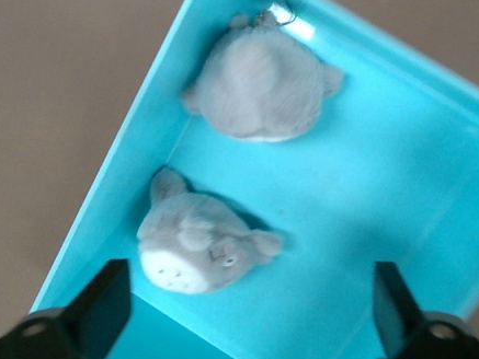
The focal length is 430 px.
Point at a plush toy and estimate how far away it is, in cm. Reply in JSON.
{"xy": [198, 247], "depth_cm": 30.3}
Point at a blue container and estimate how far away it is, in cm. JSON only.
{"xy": [420, 173], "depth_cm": 34.3}
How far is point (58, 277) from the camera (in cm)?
30.8
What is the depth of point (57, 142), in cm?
38.9
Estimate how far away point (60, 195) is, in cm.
39.7
